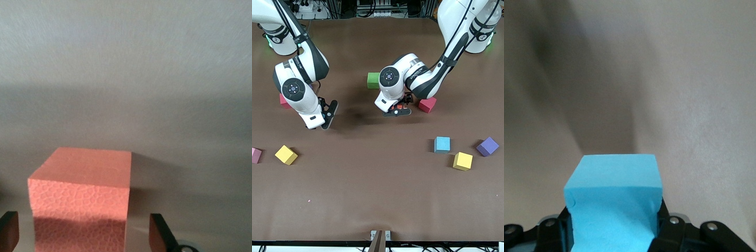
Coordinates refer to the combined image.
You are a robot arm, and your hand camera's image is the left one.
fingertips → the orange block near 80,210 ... 42 mm.
